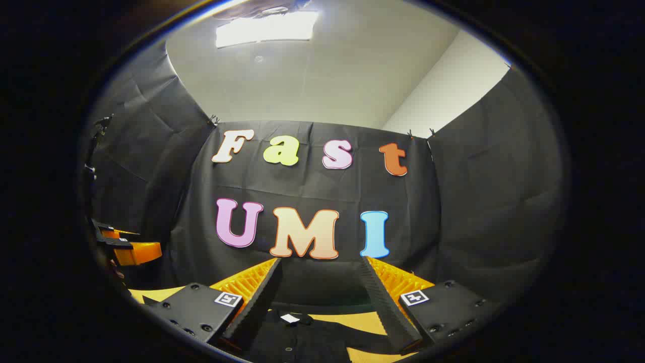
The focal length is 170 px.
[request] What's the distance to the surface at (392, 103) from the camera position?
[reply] 244.4 cm
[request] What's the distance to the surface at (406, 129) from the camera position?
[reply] 224.6 cm
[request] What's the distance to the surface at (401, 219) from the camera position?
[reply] 89.8 cm
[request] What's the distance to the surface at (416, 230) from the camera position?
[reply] 86.5 cm
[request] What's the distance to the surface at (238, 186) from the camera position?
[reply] 96.0 cm
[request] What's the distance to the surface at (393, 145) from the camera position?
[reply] 113.1 cm
